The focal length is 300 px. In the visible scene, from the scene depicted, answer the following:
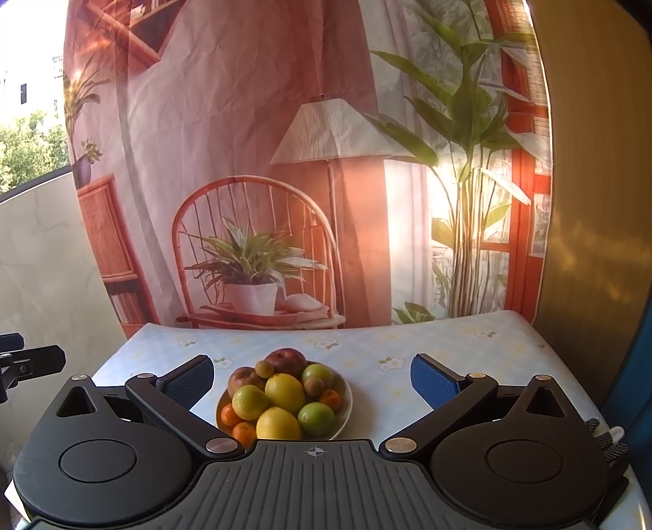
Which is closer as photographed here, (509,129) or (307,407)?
(307,407)

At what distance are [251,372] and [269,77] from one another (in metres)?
0.538

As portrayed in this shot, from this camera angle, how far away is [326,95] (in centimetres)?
49.6

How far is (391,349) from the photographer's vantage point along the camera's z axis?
518 mm

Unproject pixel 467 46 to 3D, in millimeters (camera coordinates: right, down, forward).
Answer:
(305, -467, 401)

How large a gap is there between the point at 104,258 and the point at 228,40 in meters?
0.679

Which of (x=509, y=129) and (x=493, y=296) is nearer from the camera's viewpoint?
(x=509, y=129)

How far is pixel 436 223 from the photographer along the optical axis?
1.924ft

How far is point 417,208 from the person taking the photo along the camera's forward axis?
579 mm

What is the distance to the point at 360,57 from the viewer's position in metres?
0.452

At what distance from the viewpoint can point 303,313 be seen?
2.335 ft

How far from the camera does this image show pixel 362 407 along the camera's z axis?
0.406m

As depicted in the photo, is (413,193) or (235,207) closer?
(413,193)

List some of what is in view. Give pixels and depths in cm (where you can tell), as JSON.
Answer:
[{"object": "white bowl", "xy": [345, 401], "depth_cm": 39.9}, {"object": "pale blue flowered cloth", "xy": [408, 343], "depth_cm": 52.7}, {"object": "red apple", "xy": [286, 362], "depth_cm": 43.6}, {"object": "brown wall", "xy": [590, 204]}]

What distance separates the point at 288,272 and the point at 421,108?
44.8cm

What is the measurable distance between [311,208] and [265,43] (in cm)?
36.8

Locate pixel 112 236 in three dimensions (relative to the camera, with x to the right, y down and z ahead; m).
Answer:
(-0.554, -0.133, 0.706)

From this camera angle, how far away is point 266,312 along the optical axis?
0.728 meters
